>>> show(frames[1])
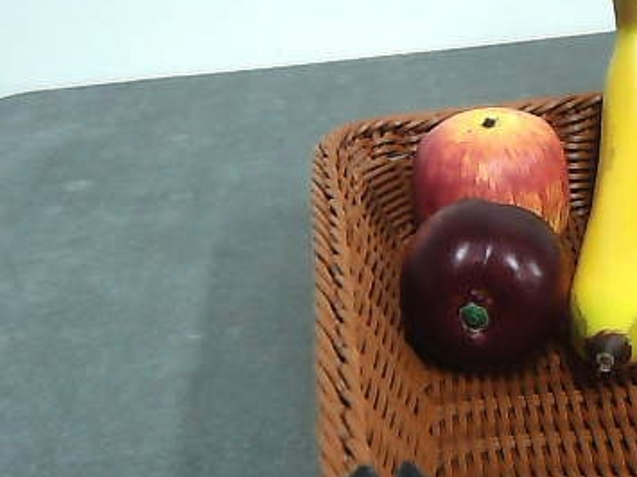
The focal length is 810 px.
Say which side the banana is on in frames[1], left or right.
right
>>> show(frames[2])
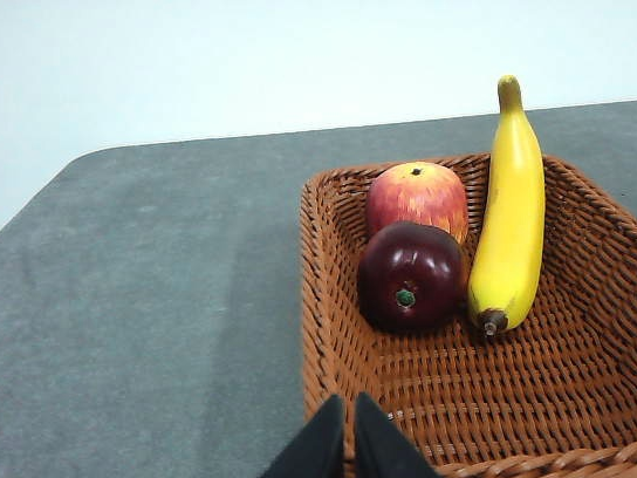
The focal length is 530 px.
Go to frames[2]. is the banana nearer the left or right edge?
right
